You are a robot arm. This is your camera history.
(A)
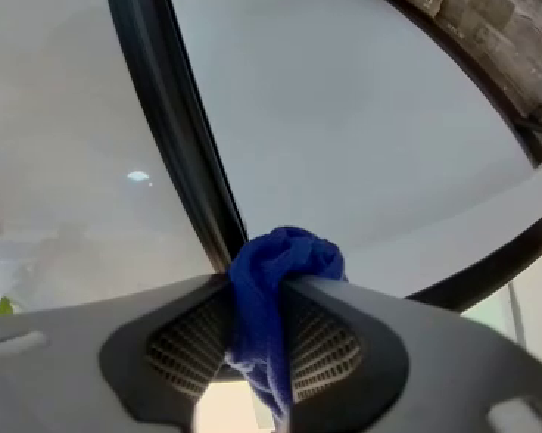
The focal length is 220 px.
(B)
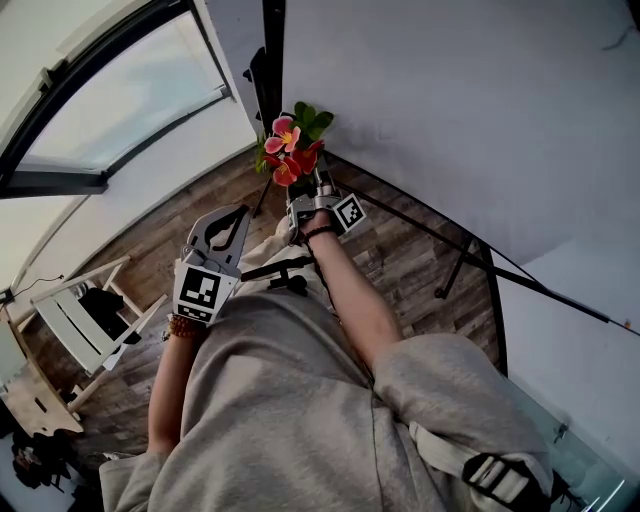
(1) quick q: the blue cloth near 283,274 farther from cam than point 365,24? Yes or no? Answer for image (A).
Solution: No
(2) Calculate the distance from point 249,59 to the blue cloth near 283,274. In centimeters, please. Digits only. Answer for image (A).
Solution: 60.8
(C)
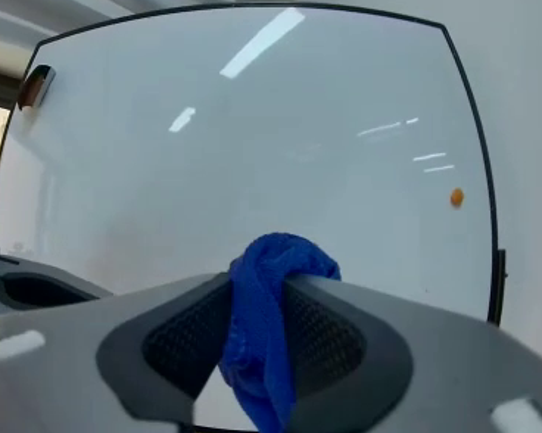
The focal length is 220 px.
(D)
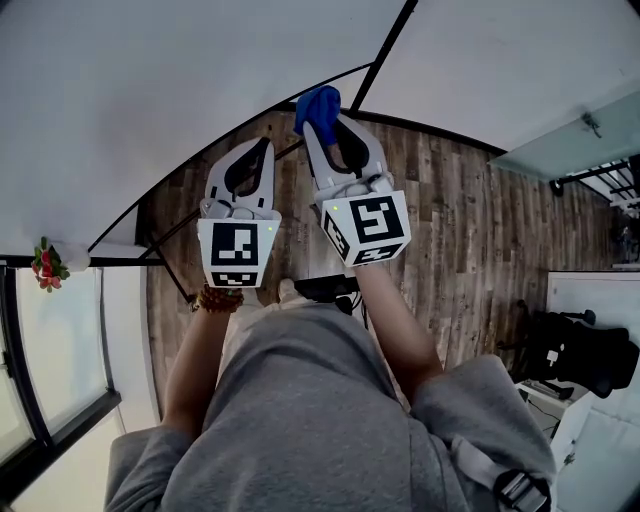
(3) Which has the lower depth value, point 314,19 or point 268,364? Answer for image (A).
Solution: point 268,364
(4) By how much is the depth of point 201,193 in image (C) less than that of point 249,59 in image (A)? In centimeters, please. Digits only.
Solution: 14.4
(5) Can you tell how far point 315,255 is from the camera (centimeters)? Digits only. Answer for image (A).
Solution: 11.0
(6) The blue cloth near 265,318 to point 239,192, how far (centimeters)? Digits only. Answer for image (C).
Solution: 27.8
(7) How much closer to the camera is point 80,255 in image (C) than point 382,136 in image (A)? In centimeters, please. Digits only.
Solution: 11.6
